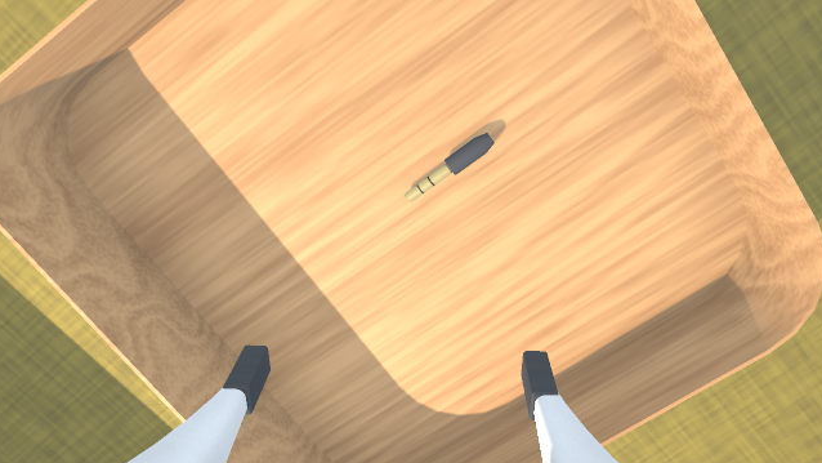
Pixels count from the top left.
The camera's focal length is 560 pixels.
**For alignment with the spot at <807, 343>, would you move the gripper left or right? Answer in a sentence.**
Relative to the gripper, the spot at <807, 343> is on the right.

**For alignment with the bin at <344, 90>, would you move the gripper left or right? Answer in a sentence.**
Relative to the gripper, the bin at <344, 90> is on the left.

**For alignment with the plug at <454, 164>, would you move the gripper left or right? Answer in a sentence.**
Relative to the gripper, the plug at <454, 164> is on the right.

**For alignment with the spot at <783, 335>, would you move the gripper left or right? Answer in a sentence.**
Relative to the gripper, the spot at <783, 335> is on the right.

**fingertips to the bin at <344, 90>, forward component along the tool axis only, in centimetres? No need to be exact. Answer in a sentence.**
Measured along the approach axis, the fingertips are short of the bin at <344, 90> by 19 centimetres.

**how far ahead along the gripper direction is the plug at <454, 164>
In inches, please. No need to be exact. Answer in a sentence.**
The axial distance from the jaws to the plug at <454, 164> is 7 inches.

